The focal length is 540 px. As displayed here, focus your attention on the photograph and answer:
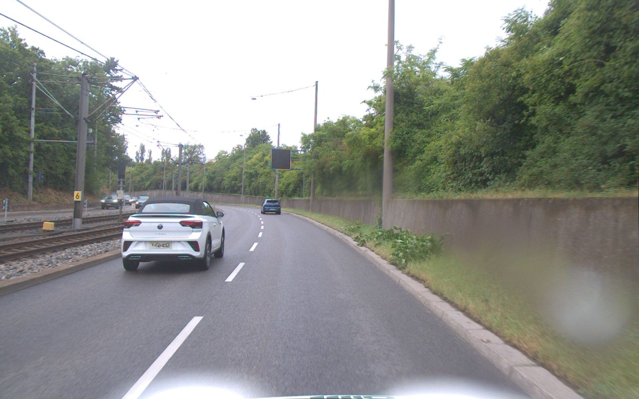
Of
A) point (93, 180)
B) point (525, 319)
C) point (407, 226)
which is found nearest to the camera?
point (525, 319)

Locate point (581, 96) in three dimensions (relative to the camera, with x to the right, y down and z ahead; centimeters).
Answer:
(409, -152, 856)

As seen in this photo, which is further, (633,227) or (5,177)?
(5,177)

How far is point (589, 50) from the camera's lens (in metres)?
8.66

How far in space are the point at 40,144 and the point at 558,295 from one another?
52.4 metres

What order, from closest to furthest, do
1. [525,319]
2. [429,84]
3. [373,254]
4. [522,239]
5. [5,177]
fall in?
[525,319]
[522,239]
[373,254]
[429,84]
[5,177]

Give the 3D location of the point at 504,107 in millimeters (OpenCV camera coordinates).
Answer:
(4018, -1902, 12048)

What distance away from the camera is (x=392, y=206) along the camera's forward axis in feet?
64.3

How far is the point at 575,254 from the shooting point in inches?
273

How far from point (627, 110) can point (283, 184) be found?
66979mm

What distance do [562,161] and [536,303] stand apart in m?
3.05

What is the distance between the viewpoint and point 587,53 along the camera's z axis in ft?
27.4

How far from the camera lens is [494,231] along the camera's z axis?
965 centimetres

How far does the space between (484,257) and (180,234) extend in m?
5.72

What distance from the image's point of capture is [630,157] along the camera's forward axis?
26.3 ft

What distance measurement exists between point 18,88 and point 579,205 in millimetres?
54362

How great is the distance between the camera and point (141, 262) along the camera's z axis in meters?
10.2

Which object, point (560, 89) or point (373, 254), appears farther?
point (373, 254)

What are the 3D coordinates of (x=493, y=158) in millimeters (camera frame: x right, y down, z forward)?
(4402, -951, 13995)

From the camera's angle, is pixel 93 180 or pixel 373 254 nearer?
pixel 373 254

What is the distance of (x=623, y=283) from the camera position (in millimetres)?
5944

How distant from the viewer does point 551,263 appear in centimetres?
755

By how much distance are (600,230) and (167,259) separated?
24.0ft
